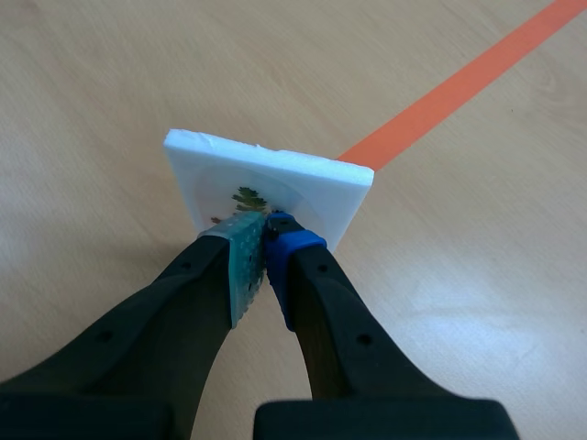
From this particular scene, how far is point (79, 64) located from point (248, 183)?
0.589ft

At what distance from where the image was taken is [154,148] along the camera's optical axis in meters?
0.198

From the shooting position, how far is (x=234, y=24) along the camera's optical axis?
23.8 cm

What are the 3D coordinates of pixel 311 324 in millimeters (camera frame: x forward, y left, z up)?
(84, -3, -25)

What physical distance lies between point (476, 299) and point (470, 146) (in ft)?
0.308

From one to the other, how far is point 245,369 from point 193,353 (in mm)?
79

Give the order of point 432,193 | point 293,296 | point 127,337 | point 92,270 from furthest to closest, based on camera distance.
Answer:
point 432,193 > point 92,270 > point 293,296 > point 127,337

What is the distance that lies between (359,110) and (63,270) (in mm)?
182

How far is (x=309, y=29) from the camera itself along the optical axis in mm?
242

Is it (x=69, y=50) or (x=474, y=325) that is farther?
(x=69, y=50)

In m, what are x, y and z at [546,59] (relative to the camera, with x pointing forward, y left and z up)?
(0.253, -0.176, 0.114)

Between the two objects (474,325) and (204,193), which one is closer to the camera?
(204,193)

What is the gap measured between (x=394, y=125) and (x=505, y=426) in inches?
7.66

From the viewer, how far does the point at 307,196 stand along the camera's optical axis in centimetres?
11.0

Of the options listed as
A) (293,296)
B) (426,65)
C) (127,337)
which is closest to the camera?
(127,337)

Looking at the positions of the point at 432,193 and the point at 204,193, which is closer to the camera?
the point at 204,193

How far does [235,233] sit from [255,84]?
14.2 cm

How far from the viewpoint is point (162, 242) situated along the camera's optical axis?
0.179m

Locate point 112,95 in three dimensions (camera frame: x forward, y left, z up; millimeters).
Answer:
(208, 109, 72)

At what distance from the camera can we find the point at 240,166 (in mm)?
99

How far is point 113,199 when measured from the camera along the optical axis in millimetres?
185

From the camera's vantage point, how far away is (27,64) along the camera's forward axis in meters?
0.210

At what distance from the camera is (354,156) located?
20.7cm
